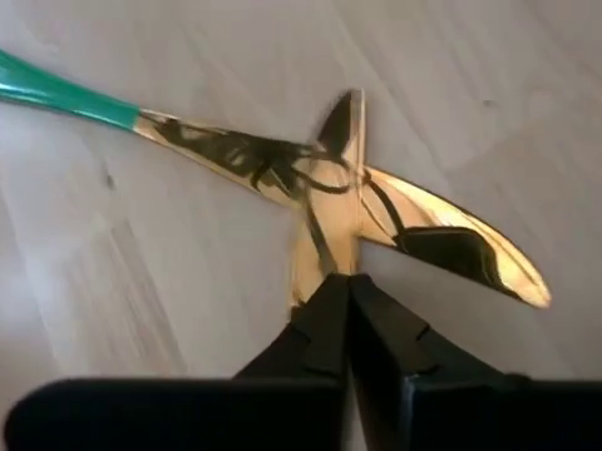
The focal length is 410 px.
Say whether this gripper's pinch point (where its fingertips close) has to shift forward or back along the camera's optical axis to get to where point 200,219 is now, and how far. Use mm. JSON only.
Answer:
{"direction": "forward", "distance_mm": 20}

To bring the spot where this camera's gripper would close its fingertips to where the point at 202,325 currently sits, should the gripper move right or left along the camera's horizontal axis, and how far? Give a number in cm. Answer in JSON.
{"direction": "left", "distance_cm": 4.2}

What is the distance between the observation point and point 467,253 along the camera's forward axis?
103 millimetres

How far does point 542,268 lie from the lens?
0.098 meters

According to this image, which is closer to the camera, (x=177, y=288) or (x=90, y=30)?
(x=177, y=288)

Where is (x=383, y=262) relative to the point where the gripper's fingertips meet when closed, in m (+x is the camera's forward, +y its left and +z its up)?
(0.001, -0.010, 0.008)

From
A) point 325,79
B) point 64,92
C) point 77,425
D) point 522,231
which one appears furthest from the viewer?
point 64,92

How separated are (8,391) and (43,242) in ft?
0.178

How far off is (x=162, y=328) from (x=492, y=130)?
4.41 inches

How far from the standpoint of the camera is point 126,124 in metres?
0.137

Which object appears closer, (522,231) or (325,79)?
(522,231)

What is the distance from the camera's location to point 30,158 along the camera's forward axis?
155 millimetres

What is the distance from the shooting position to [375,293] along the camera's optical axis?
3.48 inches

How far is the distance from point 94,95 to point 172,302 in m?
0.077

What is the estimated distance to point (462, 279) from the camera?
0.104 metres

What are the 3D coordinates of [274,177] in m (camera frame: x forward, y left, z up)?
(0.121, 0.008, 0.014)

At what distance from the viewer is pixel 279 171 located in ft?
0.397

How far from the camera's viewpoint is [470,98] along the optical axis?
10.8 centimetres

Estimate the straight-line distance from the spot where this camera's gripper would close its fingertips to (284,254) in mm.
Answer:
22

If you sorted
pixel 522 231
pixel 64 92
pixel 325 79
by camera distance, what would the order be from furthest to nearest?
pixel 64 92, pixel 325 79, pixel 522 231

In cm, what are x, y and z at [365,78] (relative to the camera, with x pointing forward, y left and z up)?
(11.7, -1.9, 4.2)

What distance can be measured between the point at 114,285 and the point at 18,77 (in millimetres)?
88

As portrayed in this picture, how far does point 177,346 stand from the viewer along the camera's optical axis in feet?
0.417

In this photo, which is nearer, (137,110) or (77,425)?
(77,425)

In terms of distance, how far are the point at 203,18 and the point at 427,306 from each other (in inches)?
4.56

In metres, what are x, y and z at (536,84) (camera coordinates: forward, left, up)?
(0.103, -0.060, 0.036)

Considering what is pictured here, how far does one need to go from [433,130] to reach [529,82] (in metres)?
0.027
